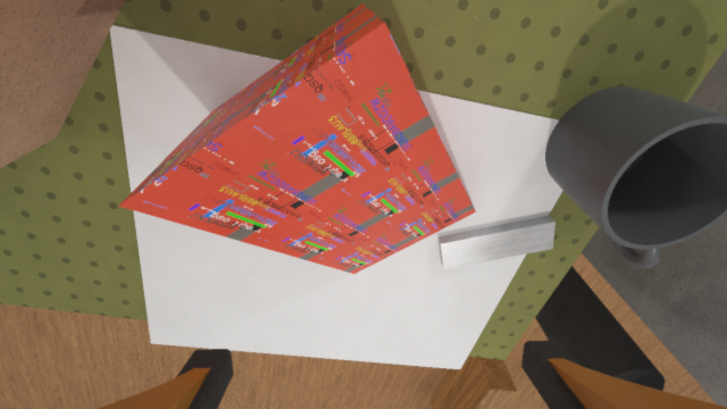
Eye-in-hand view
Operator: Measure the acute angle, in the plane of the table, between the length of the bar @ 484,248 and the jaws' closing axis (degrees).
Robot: approx. 11°
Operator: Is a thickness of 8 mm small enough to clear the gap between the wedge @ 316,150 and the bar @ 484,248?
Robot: no
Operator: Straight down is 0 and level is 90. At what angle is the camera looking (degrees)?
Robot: approx. 32°
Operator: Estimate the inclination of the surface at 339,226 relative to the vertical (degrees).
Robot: approx. 56°
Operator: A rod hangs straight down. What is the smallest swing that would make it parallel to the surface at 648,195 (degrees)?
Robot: approx. 2°
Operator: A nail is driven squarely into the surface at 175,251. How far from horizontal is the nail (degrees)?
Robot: approx. 90°
